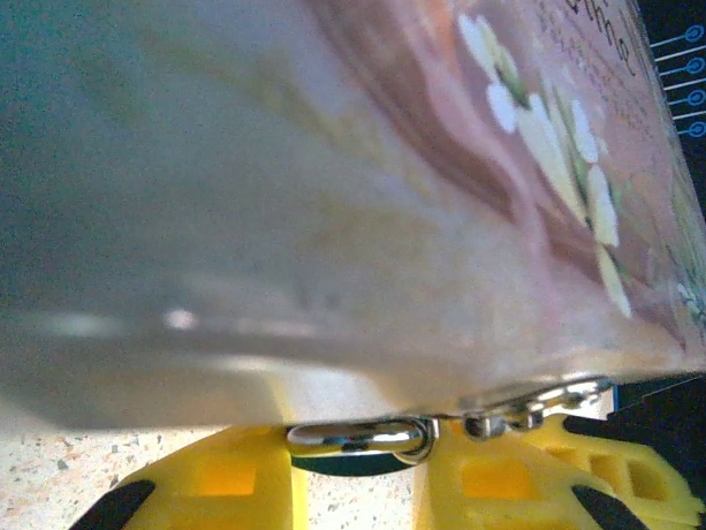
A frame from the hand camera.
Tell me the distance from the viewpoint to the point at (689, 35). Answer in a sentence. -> The camera is separated from the point at (689, 35) by 52.0 cm.
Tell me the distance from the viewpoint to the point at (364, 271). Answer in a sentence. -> The camera is separated from the point at (364, 271) by 4.6 cm.
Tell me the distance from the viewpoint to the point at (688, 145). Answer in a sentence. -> The camera is separated from the point at (688, 145) by 52.8 cm.
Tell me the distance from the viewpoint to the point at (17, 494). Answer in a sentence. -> The camera is separated from the point at (17, 494) by 11.0 cm.
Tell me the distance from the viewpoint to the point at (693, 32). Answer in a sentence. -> The camera is separated from the point at (693, 32) by 51.7 cm.
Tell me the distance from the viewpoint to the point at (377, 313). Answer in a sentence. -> The camera is separated from the point at (377, 313) by 4.6 cm.
